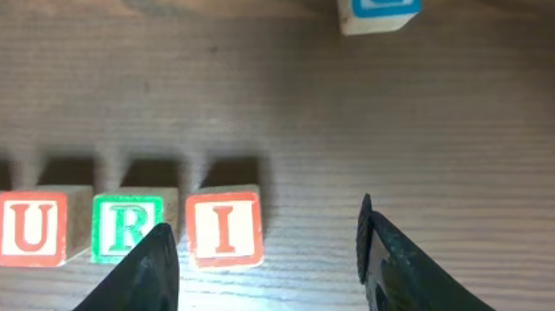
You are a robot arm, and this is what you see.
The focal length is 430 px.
| lateral correction for the red-bordered cube at (222, 209) | left |
| the green-edged wooden cube at (131, 209) left-right offset from the jaws (millimeters; use signs: + is right) | -53 |
| forward end effector travel left to the red-bordered cube at (222, 209) (millimeters) | 72 |
